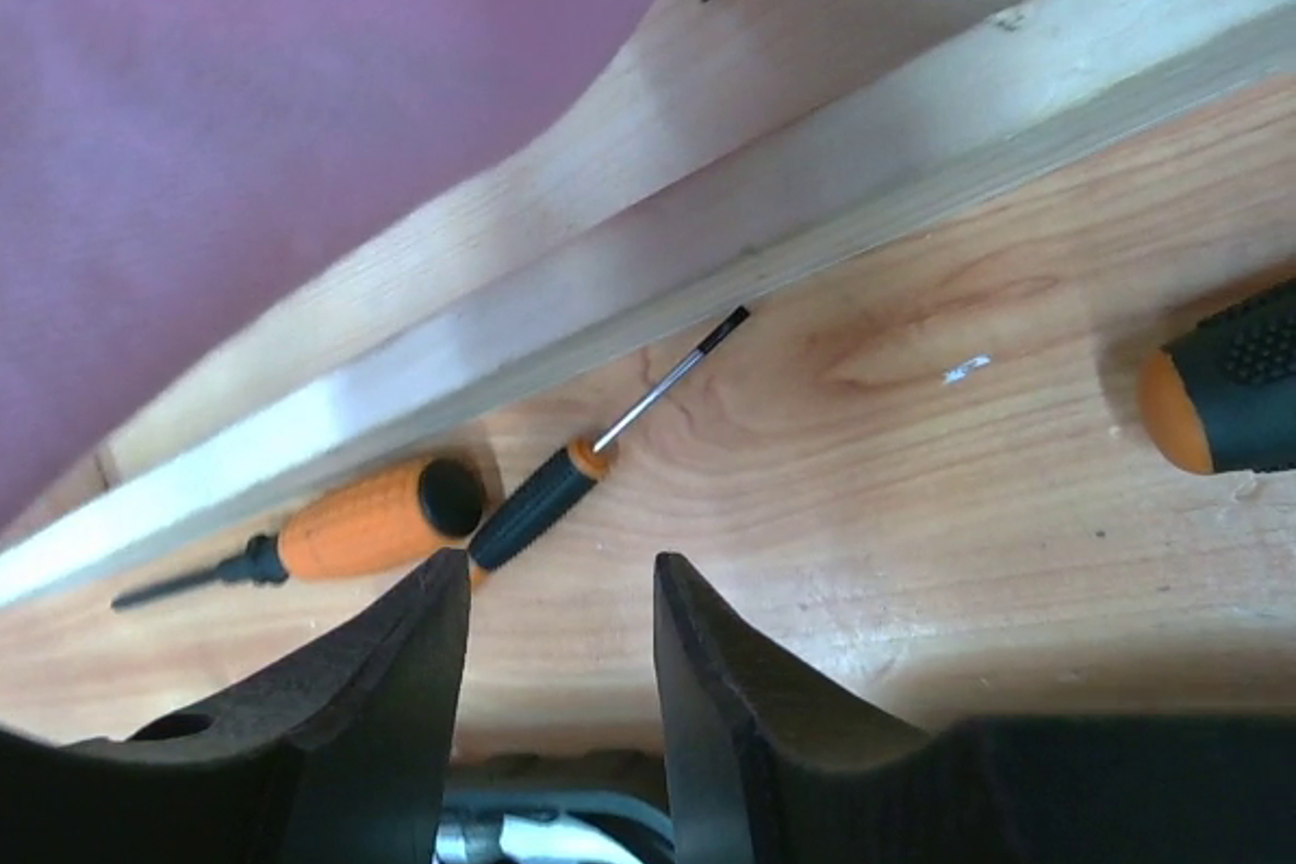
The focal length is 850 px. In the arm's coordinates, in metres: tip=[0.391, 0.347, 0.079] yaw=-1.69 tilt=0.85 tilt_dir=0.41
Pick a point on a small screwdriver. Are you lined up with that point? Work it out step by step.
Small screwdriver: pixel (580, 465)
Where the gripper would land if lowered straight down: (695, 511)
Error right in the image ≈ -0.025 m
Error up in the image ≈ 0.011 m
Image right, in the arm's axes = (cos(yaw), sin(yaw)) = (cos(-1.69), sin(-1.69)) = (-0.119, -0.993)
Image up, in the arm's axes = (-sin(yaw), cos(yaw)) = (0.993, -0.119)
Move = error right * image right + error up * image up = -0.025 * (-0.119, -0.993) + 0.011 * (0.993, -0.119) = (0.014, 0.024) m
Target = tip + move = (0.391, 0.347) + (0.014, 0.024) = (0.405, 0.371) m
Distance to move = sqrt(0.014^2 + 0.024^2) = 0.028 m
Lined up (within 0.02 m)? 0.028 >= 0.02, so no
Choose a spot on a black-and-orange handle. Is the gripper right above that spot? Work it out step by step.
Black-and-orange handle: pixel (1216, 394)
Where the gripper would land if lowered straight down: (695, 511)
Error right in the image ≈ 0.096 m
Error up in the image ≈ 0.035 m
Image right, in the arm's axes = (cos(yaw), sin(yaw)) = (cos(-1.69), sin(-1.69)) = (-0.119, -0.993)
Image up, in the arm's axes = (-sin(yaw), cos(yaw)) = (0.993, -0.119)
Move = error right * image right + error up * image up = 0.096 * (-0.119, -0.993) + 0.035 * (0.993, -0.119) = (0.023, -0.099) m
Target = tip + move = (0.391, 0.347) + (0.023, -0.099) = (0.414, 0.248) m
Distance to move = sqrt(0.023^2 + (-0.099)^2) = 0.102 m
Lined up (within 0.02 m)? 0.102 >= 0.02, so no
